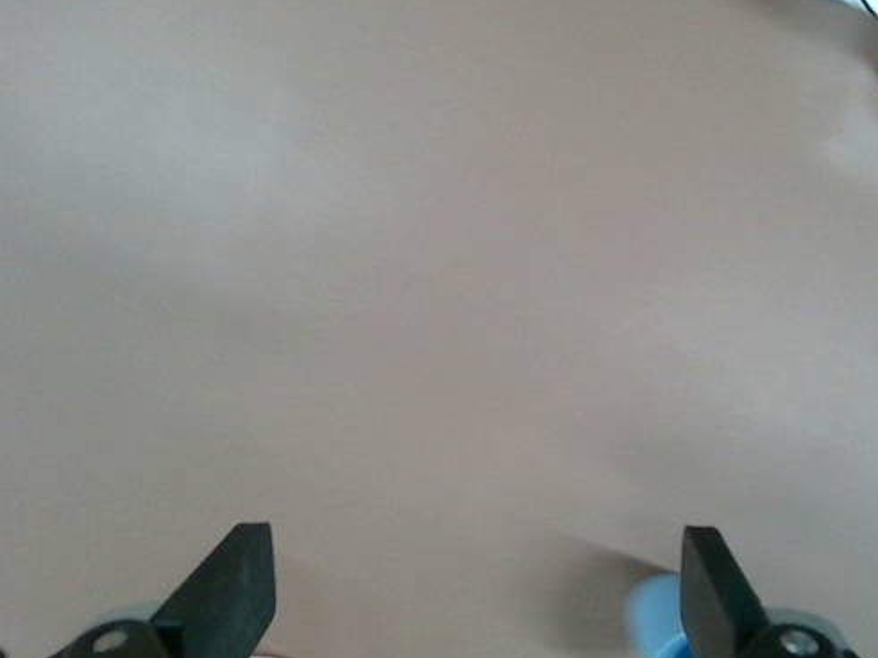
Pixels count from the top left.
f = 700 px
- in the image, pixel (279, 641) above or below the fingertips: below
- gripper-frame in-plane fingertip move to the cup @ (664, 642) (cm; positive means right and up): [9, -15]
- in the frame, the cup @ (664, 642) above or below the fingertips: below
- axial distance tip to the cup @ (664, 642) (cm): 22
